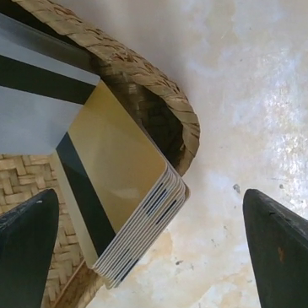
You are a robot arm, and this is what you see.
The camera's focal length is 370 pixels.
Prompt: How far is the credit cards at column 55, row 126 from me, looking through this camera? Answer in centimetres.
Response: around 17.9 centimetres

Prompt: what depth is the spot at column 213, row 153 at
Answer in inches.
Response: around 8.2 inches

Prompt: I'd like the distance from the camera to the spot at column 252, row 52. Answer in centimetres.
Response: around 19.2 centimetres

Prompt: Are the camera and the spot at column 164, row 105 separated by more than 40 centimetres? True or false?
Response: false

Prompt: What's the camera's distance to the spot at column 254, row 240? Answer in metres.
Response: around 0.134 metres

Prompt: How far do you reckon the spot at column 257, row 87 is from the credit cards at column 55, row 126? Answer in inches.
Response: around 4.3 inches

